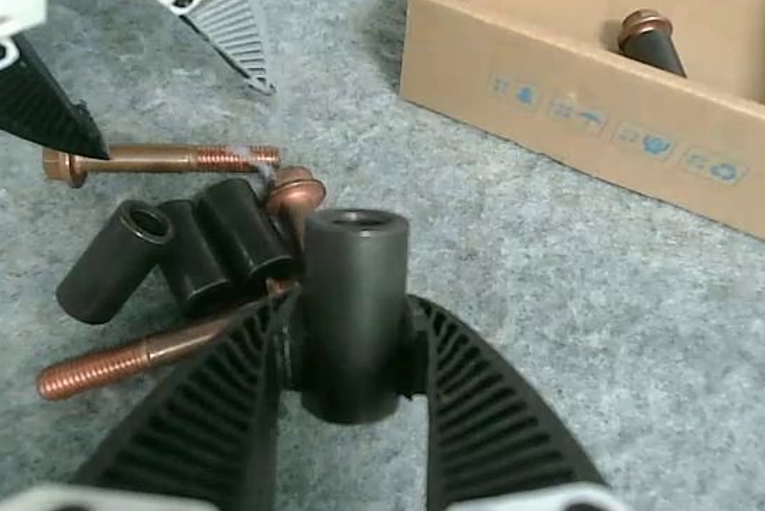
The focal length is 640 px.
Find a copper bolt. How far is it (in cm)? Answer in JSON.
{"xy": [64, 166], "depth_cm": 20.3}
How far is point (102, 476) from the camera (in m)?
0.074
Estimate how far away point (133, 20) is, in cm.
25.7
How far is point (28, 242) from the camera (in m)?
0.198
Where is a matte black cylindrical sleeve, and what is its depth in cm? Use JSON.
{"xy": [352, 300], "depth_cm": 11.4}
